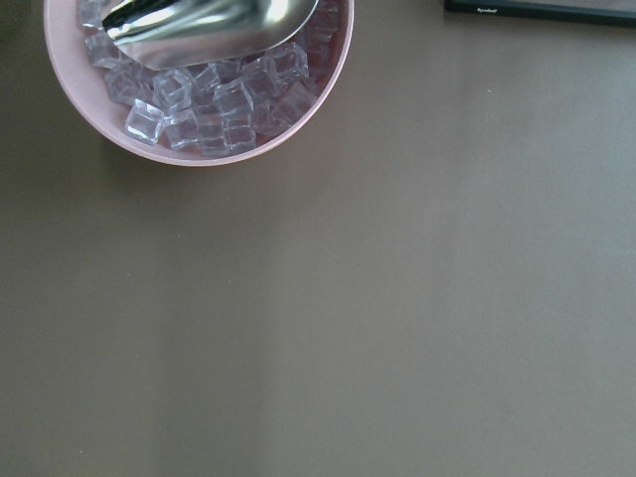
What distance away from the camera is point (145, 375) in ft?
1.282

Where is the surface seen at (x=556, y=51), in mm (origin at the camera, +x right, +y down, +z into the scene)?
(199, -156, 385)

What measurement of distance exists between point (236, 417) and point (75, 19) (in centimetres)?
32.7

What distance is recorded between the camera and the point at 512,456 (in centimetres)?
38.5

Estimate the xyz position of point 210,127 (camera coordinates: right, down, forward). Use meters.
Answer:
(-0.080, -0.081, 0.339)

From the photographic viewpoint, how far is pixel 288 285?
0.389 metres

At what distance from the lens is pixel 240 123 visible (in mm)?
335

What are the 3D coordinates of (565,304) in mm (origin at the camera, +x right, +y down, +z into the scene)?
(206, 57, 384)

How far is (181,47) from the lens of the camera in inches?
12.13

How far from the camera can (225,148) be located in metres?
0.337

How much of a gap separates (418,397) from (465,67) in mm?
281

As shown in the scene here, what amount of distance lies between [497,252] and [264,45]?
246mm

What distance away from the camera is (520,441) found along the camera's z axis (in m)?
0.385

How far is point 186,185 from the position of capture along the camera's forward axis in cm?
39.0

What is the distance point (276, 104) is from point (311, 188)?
0.275ft

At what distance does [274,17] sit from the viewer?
286 mm

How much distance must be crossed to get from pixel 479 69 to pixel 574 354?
252 millimetres

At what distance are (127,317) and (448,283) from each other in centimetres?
27.3
